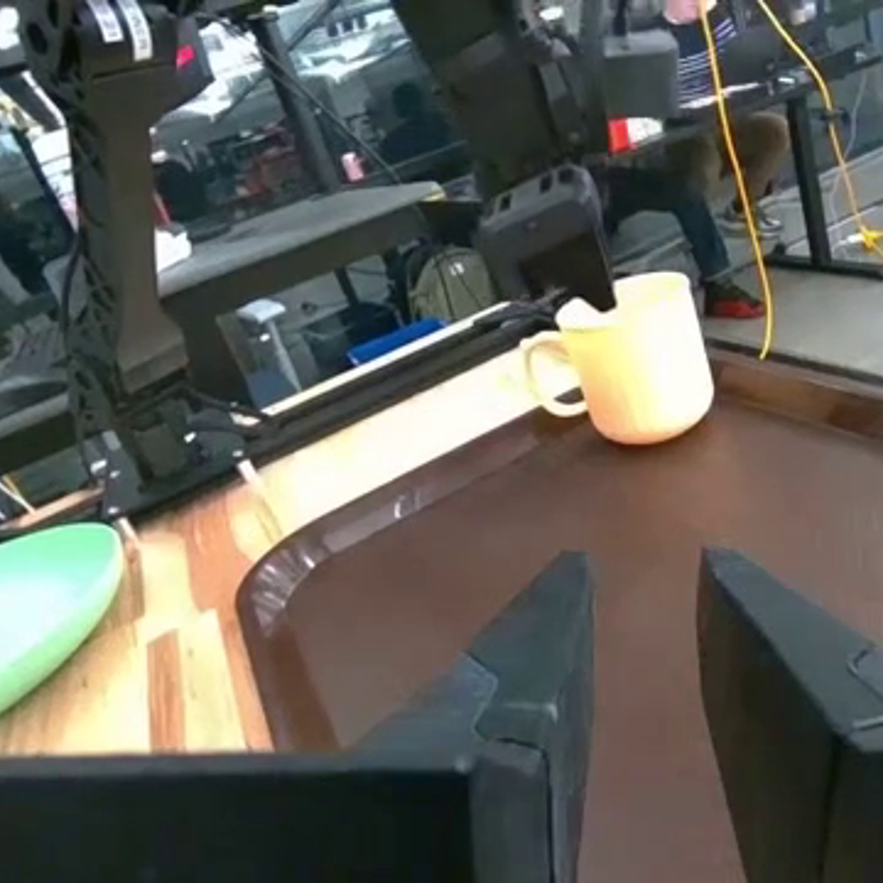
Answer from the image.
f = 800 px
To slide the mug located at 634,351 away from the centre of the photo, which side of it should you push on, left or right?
left
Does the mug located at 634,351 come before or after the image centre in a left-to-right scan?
after
